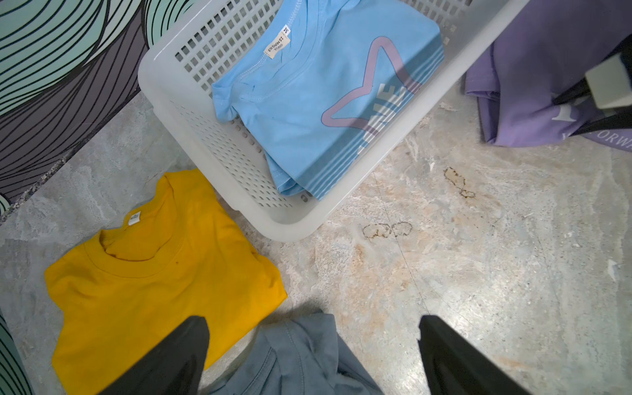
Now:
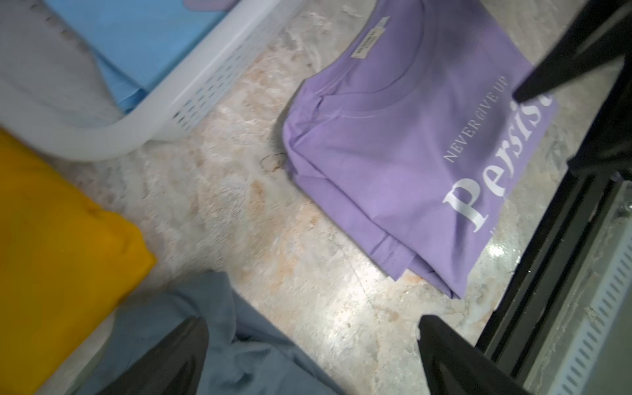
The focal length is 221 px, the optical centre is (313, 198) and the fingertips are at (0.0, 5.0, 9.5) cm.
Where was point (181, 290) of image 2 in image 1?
[301, 322]
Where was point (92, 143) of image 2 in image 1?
[286, 233]
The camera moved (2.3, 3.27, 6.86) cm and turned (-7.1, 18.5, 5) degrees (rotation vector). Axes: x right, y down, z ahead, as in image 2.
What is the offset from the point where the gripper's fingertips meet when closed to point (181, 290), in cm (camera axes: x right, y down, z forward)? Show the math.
Same point in image 1: (301, 322)
Lens distortion: small
Corrected for the turn = (301, 322) rotated by (7.1, -18.5, -5) degrees = (239, 298)
Disparity in x = 239 - 181 = 58 px
Pixels from centre = 239 - 313 = -74 px
Depth = (focal length * move right - pixels from centre * move ahead) / disparity = (221 * 2.3 - (-74) * 6.86) / 58 = (508.3 - (-507.64)) / 58 = 1015.94 / 58 = 17.5 cm
Right of the camera ≈ -10.4 cm
Down from the camera ≈ 6.9 cm
From the fingertips = (right, down, depth) - fingertips = (-10.4, 6.9, 17.5) - (0.0, 5.0, 9.5) = (-10.4, 1.9, 8.0) cm
Between the fingers? no
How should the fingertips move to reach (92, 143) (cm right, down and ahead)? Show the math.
Same point in image 1: (286, 233)
Lens distortion: small
Corrected for the turn = (286, 233) rotated by (7.1, -18.5, -5) degrees = (211, 213)
Disparity in x = 211 - 92 = 119 px
Pixels from centre = 211 - 313 = -102 px
Depth = (focal length * move right - pixels from centre * move ahead) / disparity = (221 * 2.3 - (-102) * 6.86) / 119 = (508.3 - (-699.72)) / 119 = 1208.02 / 119 = 10.2 cm
Right of the camera = (x - centre x) * depth / focal length = (92 - 313) * 10.2 / 221 = -10.2 cm
Down from the camera = (y - centre y) * depth / focal length = (143 - 198) * 10.2 / 221 = -2.5 cm
From the fingertips = (right, down, depth) - fingertips = (-10.2, -2.5, 10.2) - (0.0, 5.0, 9.5) = (-10.2, -7.5, 0.7) cm
Between the fingers? no
